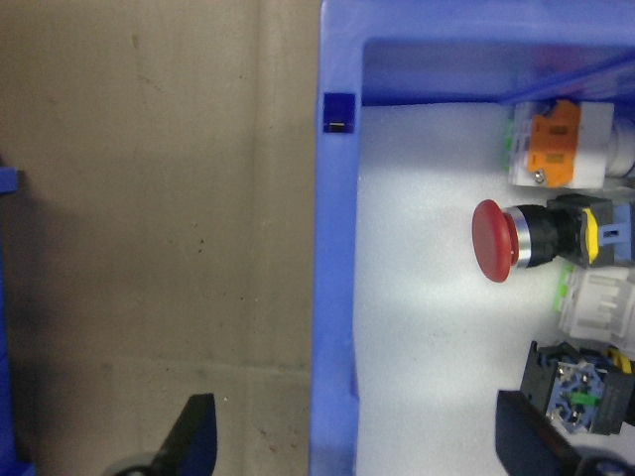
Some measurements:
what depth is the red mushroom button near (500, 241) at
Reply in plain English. Roughly 7.8 inches from the viewpoint.
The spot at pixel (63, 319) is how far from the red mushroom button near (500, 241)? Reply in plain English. I'd say 9.7 inches.
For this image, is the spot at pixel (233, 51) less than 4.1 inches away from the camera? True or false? false
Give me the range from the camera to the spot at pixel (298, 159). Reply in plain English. Maybe 9.8 inches.
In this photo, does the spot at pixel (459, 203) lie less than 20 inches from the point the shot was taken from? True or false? true
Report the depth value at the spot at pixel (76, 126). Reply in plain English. Roughly 9.9 inches from the viewpoint.
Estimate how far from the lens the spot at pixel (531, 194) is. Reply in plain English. Close to 8.9 inches.
